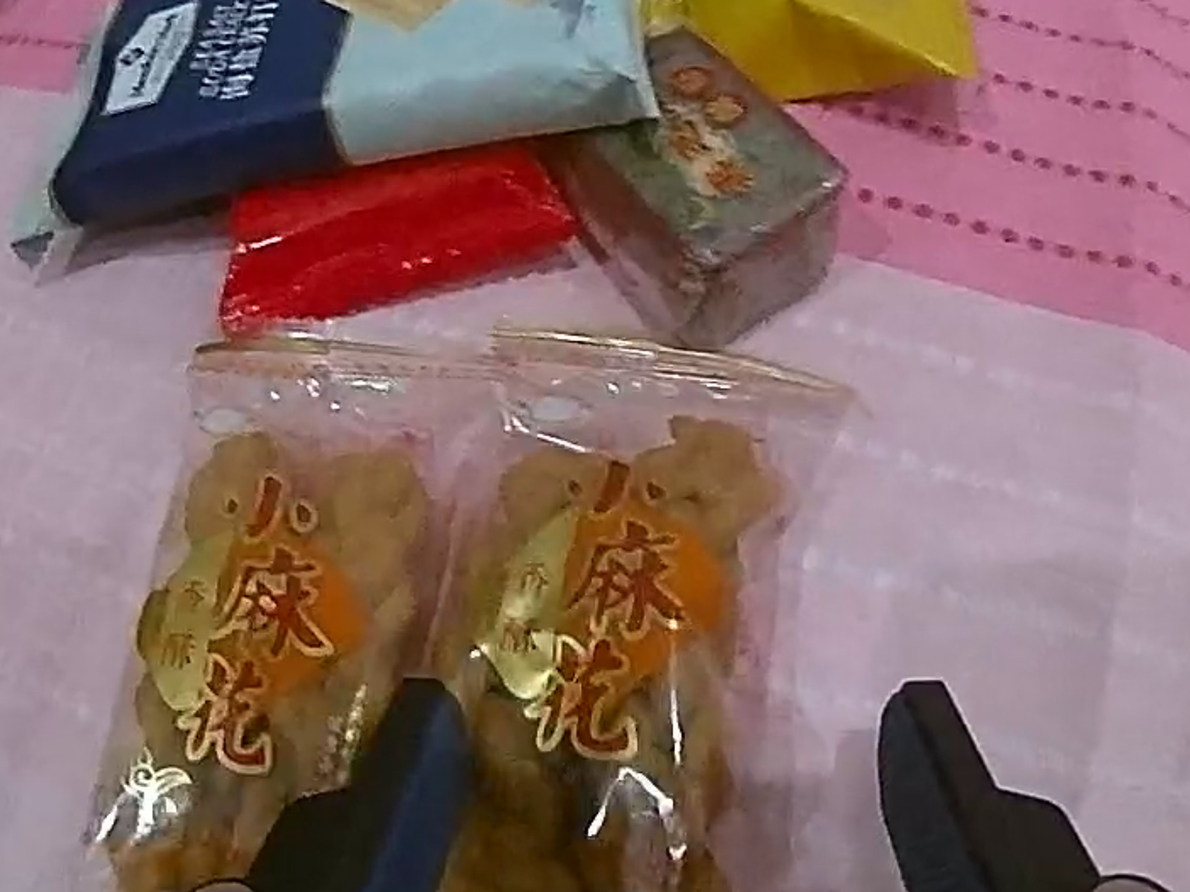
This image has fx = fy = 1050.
<question>Suppose a robot must pull the red packet at [404, 246], not push it, so it ends up further off-centre in the image. Which side of the red packet at [404, 246] should the gripper hold, left or right?
Options: left | right</question>
<answer>left</answer>
<question>If the grey block at [726, 187] is nudged a bit to the left in the camera view, does the horizontal gap between it and the red packet at [404, 246] shrink?
Options: yes | no</question>
<answer>yes</answer>
